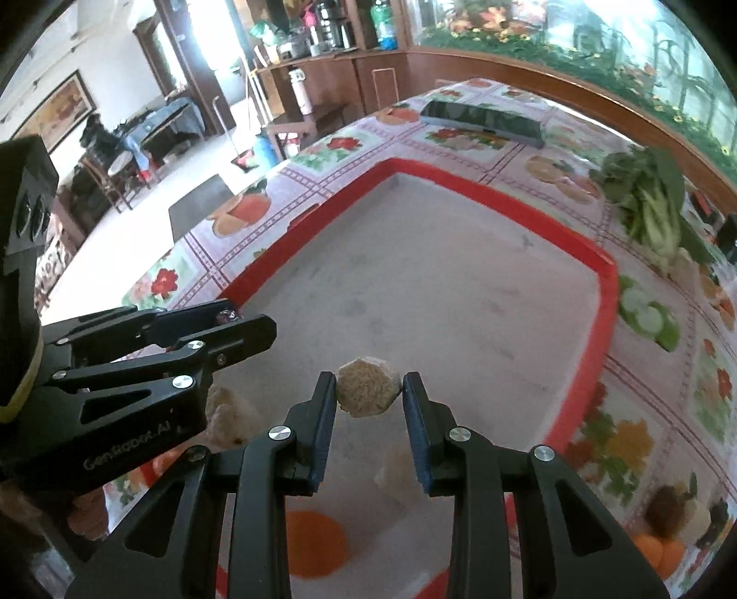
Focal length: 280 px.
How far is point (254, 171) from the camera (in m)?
1.818
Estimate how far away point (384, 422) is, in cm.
13.9
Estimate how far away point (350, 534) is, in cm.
11.0
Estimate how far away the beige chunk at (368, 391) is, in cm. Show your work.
Actual span ≈ 2.4 cm
Edge pixels: (368, 356), (368, 415)
Span in pixels = 415 - 356 = 59 px
Distance = focal length × actual span / span in pixels = 280 × 2.4 / 59 = 11.4 cm
